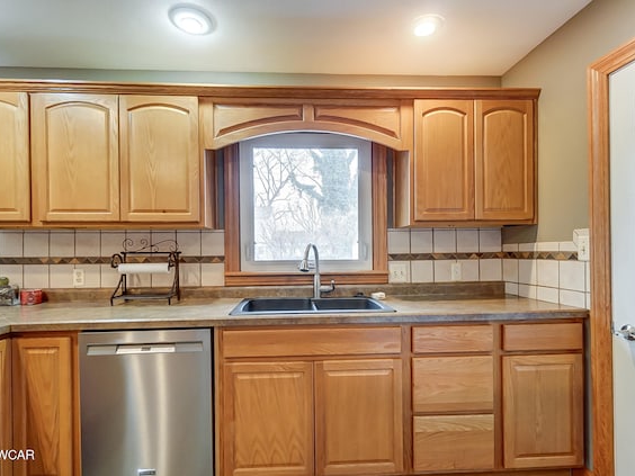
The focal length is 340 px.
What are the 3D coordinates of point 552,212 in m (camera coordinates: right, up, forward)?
(1.28, 0.14, 1.90)

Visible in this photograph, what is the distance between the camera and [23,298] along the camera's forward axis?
201cm

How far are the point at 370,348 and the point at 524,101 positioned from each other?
1636mm

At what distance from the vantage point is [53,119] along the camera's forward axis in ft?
5.95

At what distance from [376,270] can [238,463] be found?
1.30 metres

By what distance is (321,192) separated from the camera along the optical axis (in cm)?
226

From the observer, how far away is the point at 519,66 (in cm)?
213

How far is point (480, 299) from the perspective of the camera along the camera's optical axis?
82.4 inches

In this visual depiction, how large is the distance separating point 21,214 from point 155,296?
2.64 feet

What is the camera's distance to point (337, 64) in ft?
7.01

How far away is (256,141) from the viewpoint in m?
2.22

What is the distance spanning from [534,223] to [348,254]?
1098 millimetres

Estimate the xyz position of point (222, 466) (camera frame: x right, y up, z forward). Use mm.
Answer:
(-445, -1066, 1600)

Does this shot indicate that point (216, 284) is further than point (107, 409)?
Yes

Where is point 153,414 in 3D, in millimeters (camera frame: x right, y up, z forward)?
(-757, -816, 1578)

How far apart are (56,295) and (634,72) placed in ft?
10.4

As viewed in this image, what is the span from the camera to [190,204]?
1884 mm

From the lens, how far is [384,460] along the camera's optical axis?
5.42 ft

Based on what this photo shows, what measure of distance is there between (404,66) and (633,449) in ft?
7.35

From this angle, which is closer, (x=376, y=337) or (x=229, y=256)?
(x=376, y=337)
